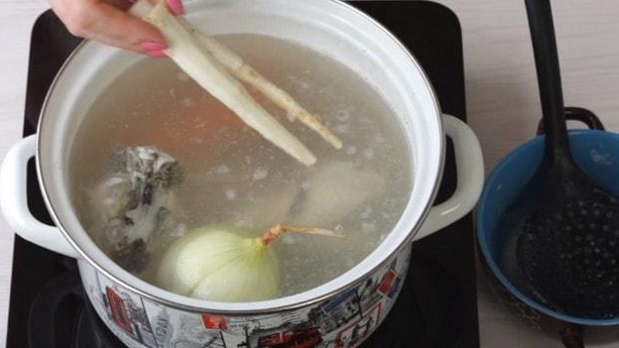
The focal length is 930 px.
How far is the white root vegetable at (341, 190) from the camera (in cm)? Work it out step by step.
Endpoints: (289, 222), (370, 170)
True size ~ 7.3 cm
Size in the image = sqrt((370 - 289)**2 + (222 - 170)**2) = 96 px
Distance = focal length * true size / size in the image = 930 * 7.3 / 96 = 70.7 cm
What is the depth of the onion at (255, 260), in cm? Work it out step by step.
Endpoints: (178, 239), (342, 237)
True size ~ 11.3 cm
Size in the image = sqrt((342 - 178)**2 + (239 - 237)**2) = 164 px
Distance = focal length * true size / size in the image = 930 * 11.3 / 164 = 64.1 cm
